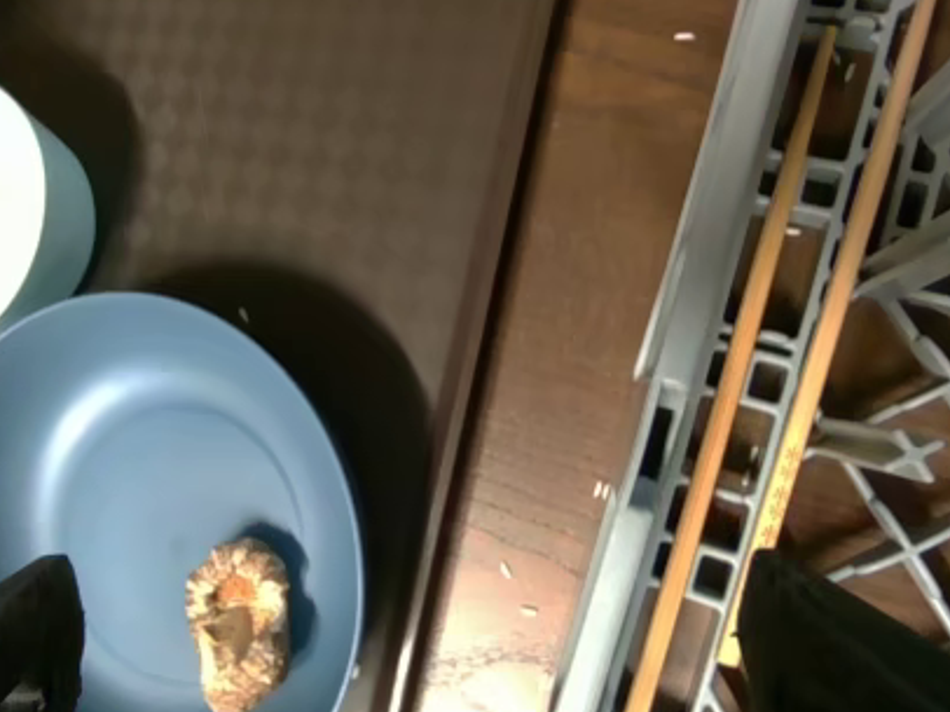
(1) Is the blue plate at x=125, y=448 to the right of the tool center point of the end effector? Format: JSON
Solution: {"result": false}
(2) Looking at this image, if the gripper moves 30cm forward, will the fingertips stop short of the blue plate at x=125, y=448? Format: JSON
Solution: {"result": false}
